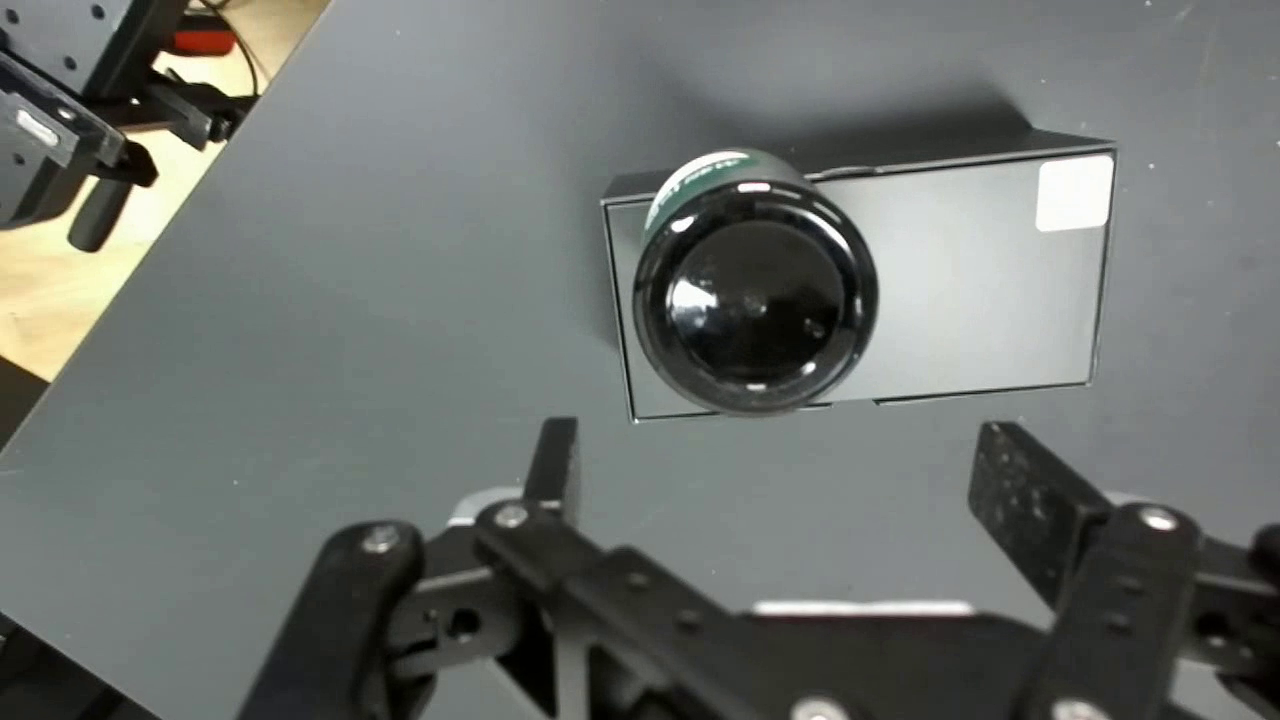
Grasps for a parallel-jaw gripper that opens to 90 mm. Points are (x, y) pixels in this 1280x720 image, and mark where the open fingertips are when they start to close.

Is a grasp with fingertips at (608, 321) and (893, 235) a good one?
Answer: Yes

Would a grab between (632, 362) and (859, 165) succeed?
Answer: Yes

